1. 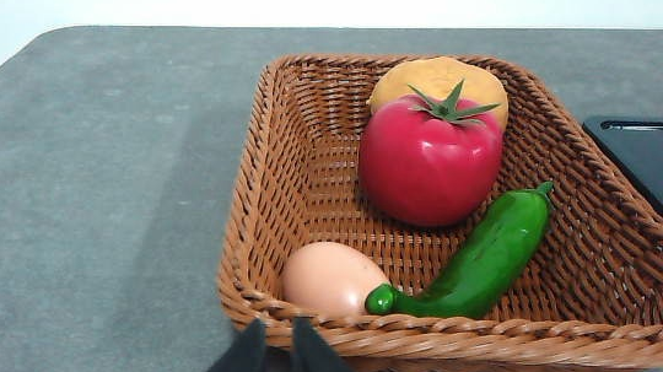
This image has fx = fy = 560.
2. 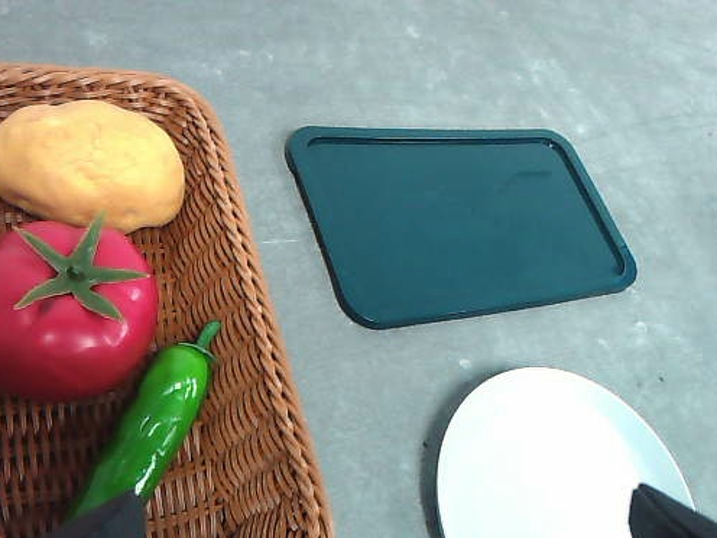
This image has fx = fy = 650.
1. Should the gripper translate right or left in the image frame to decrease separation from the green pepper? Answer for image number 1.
Right.
